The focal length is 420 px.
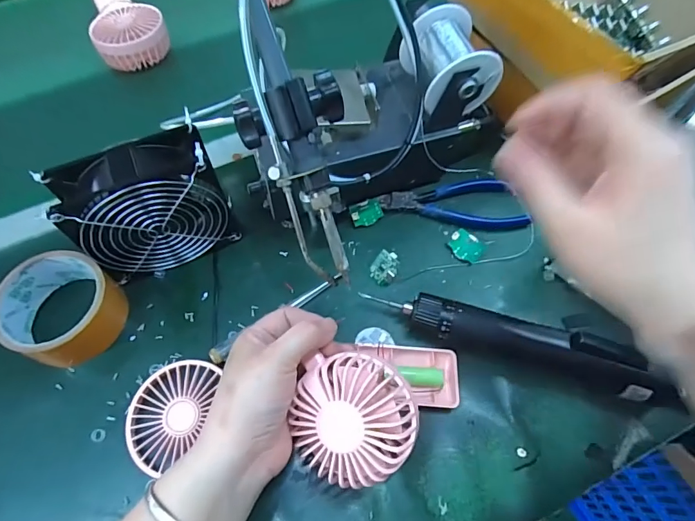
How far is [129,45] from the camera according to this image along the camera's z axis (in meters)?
0.494

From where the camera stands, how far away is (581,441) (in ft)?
1.118

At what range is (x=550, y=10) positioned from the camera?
355 mm

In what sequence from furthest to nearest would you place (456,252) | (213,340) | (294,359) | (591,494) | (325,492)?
(591,494) → (456,252) → (213,340) → (325,492) → (294,359)

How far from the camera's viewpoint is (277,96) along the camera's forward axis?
0.244 m

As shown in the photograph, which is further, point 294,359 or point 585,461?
point 585,461

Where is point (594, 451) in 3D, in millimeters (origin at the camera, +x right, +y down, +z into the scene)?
(188, 146, 339)

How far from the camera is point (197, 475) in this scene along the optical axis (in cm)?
24.6

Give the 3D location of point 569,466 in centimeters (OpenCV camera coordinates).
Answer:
(16.7, 15.7, 33.4)

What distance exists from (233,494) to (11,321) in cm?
23.8

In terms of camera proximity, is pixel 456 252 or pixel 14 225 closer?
pixel 456 252

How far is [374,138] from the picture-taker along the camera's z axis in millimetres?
377

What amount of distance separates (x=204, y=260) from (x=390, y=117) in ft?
0.719

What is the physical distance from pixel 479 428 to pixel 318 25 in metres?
0.521

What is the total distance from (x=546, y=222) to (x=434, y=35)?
0.691 ft

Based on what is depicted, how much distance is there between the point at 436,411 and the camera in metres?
0.346

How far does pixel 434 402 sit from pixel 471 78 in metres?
0.260

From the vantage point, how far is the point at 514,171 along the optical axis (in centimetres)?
25.3

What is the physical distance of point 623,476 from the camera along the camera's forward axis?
768 mm

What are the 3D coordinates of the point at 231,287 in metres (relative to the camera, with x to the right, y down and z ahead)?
(-0.109, 0.025, 0.387)

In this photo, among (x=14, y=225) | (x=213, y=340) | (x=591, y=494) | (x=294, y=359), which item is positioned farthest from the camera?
(x=591, y=494)

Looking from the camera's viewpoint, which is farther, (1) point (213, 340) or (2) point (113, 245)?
(1) point (213, 340)

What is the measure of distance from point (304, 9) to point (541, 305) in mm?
488
